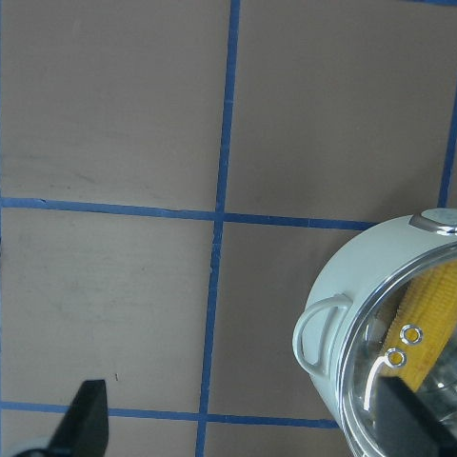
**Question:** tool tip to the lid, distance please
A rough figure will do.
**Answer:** About 31 cm.

